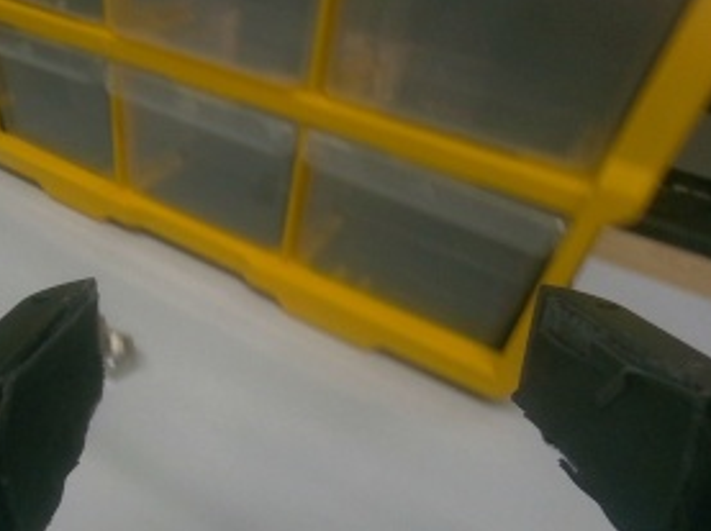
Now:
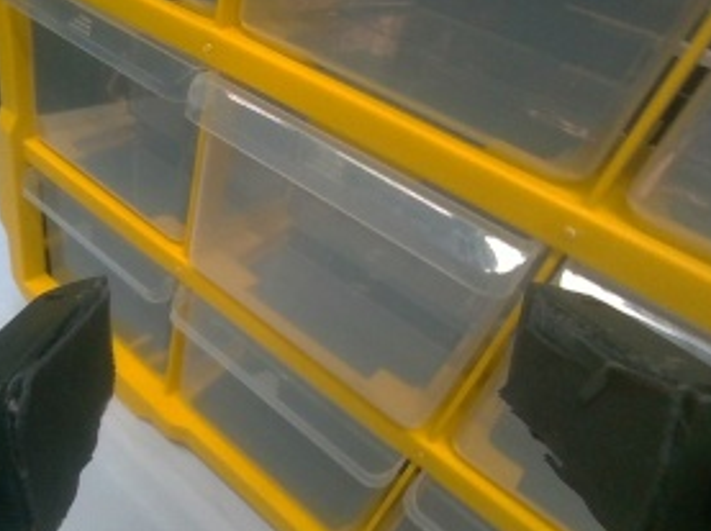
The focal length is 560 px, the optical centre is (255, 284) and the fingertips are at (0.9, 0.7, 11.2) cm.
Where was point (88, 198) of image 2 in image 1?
[23, 18]
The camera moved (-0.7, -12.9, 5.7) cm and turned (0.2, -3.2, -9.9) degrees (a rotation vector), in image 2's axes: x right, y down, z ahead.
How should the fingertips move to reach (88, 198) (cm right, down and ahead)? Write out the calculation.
Match in image 1: (23, 18)
Lens distortion: small
With the camera's turn undone = (23, 18) rotated by (-0.2, 3.2, 9.9) degrees = (107, -7)
Disparity in y = -7 − 198 = -205 px
Pixels from centre = -7 − 284 = -291 px
Depth = (focal length × move down − pixels from centre × move ahead) / disparity = (560 × (-12.9) − (-291) × 5.7) / (-205) = (-7224 − (-1658.7)) / (-205) = -5565.3 / (-205) = 27.1 cm
Right of the camera = (x − centre x) × depth / focal length = (88 − 255) × 27.1 / 560 = -8.1 cm
Down from the camera = (y − centre y) × depth / focal length = (198 − 284) × 27.1 / 560 = -4.2 cm
From the fingertips = (right, down, depth) − fingertips = (-8.1, -4.2, 27.1) − (0.9, 0.7, 11.2) = (-9.0, -4.9, 15.9) cm
Between the fingers? no
